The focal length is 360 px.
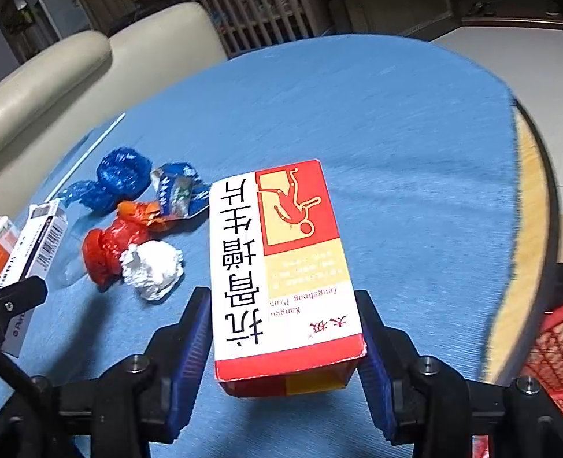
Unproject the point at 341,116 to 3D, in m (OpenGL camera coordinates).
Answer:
(0.071, 0.131, -0.400)

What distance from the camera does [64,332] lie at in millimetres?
306

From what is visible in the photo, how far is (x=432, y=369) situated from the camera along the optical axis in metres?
0.07

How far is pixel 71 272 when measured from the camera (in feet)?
1.23

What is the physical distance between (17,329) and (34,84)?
0.69 metres

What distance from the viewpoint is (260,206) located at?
126 millimetres

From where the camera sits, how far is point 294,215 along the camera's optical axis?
0.399 feet

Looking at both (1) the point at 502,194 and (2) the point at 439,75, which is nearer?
(1) the point at 502,194

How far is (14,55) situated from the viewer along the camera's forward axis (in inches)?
132.81

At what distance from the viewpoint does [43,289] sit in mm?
187

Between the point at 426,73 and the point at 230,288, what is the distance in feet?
1.39

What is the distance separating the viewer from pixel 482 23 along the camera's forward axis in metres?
1.93

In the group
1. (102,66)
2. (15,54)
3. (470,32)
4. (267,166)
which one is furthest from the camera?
(15,54)

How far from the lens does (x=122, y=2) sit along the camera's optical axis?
10.698 feet

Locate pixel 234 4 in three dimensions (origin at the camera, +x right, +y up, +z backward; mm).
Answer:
(-314, 1494, -2035)

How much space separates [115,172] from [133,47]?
0.59 metres

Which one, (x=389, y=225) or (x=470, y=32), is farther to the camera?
(x=470, y=32)

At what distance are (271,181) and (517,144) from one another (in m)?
0.26

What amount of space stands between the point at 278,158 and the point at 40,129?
0.64 metres

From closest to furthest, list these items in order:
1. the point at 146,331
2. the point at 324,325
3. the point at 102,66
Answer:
the point at 324,325
the point at 146,331
the point at 102,66

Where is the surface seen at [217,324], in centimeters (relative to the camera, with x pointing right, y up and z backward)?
(-1.9, -2.8, -10.1)

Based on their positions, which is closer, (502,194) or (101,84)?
(502,194)
